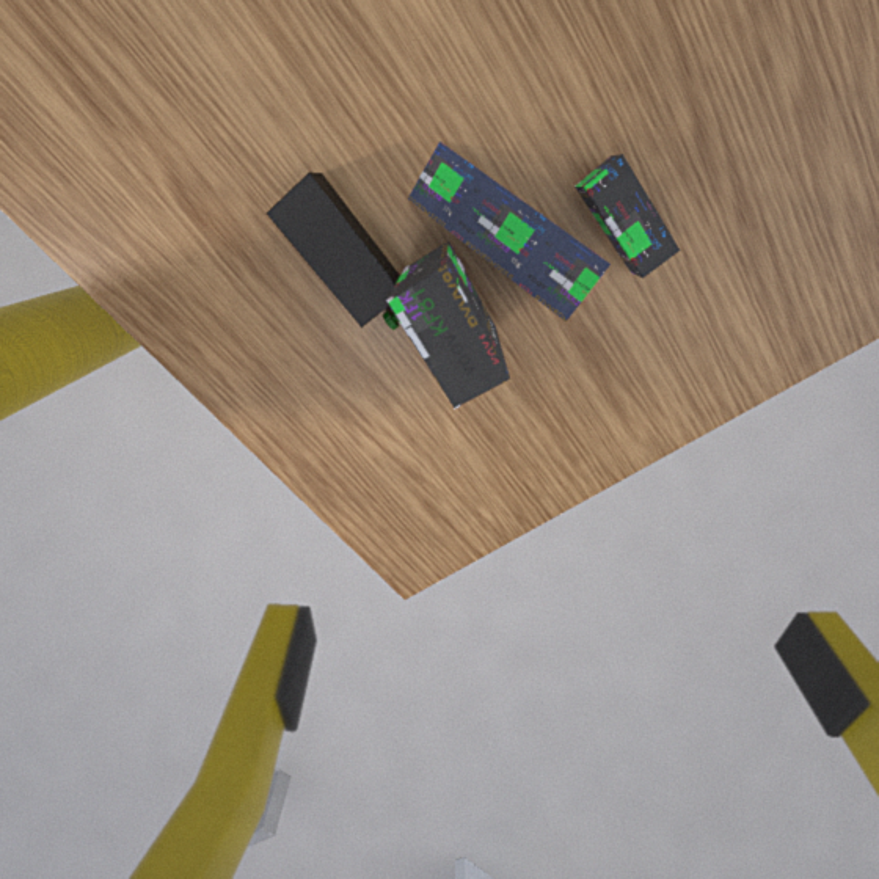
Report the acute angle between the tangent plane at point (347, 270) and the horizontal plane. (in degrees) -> 0
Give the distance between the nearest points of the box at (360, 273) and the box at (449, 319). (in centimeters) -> 0.5
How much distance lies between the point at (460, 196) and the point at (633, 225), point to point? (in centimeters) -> 11.2
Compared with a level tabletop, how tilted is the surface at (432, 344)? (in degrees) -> 0
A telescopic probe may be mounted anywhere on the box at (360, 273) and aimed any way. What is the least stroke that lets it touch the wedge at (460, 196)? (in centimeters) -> 3.6
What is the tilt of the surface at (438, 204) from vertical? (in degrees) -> 59
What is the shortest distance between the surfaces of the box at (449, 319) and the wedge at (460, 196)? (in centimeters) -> 0.7
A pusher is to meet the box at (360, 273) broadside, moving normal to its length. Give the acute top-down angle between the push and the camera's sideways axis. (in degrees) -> 40
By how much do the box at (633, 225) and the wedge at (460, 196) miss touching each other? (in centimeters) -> 1.7
